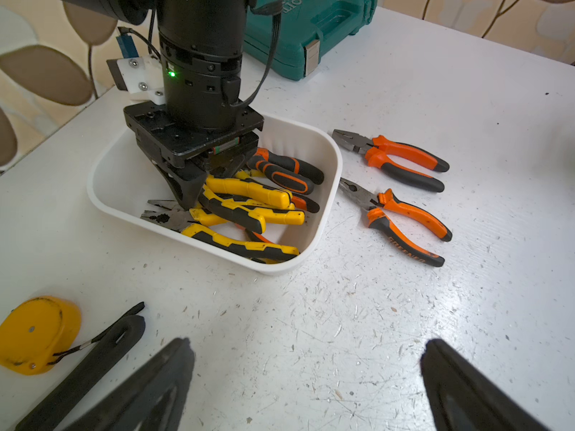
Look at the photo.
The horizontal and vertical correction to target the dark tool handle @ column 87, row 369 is 20 centimeters left and 13 centimeters down.
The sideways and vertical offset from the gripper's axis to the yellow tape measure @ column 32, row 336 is 25 centimeters left and 10 centimeters down.
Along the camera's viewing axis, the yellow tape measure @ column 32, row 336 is 22 centimeters out.
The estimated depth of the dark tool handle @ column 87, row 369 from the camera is 21 centimeters.
